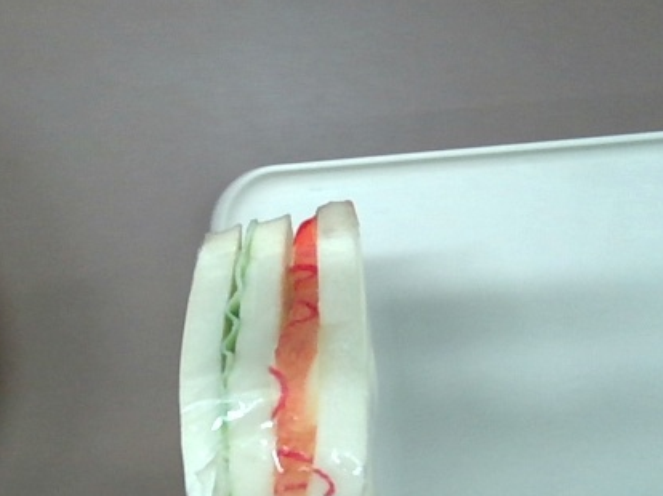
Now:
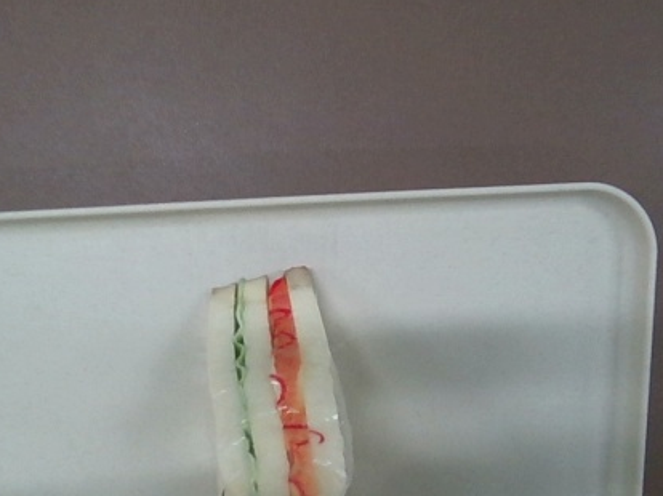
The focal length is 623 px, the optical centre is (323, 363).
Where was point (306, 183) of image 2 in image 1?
[648, 118]
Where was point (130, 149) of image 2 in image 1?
[487, 93]
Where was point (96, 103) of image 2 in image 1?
[460, 51]
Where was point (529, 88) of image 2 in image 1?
out of view
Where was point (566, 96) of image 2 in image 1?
out of view
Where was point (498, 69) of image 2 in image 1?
out of view
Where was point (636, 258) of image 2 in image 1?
out of view
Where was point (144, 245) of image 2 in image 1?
[494, 181]
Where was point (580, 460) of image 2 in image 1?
out of view
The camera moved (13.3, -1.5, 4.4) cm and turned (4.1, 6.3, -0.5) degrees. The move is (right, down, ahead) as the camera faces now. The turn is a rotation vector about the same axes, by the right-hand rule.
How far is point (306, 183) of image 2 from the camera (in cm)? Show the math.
Same point in image 1: (648, 118)
Lens distortion: small
With the camera's turn undone = (648, 118) rotated by (-4.1, -6.3, 0.5) degrees = (560, 181)
Disparity in x = 560 − 306 = 254 px
Pixels from centre = 560 − 323 = 237 px
Depth = (focal length × move right − pixels from centre × move ahead) ÷ disparity = (623 × 13.3 − 237 × 4.4) ÷ 254 = (8285.9 − 1042.8) ÷ 254 = 7243.1 ÷ 254 = 28.5 cm
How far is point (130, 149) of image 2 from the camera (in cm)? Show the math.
Same point in image 1: (487, 93)
Lens distortion: small
With the camera's turn undone = (487, 93) rotated by (-4.1, -6.3, 0.5) degrees = (414, 151)
Disparity in x = 414 − 130 = 284 px
Pixels from centre = 414 − 323 = 91 px
Depth = (focal length × move right − pixels from centre × move ahead) ÷ disparity = (623 × 13.3 − 91 × 4.4) ÷ 284 = (8285.9 − 400.4) ÷ 284 = 7885.5 ÷ 284 = 27.8 cm
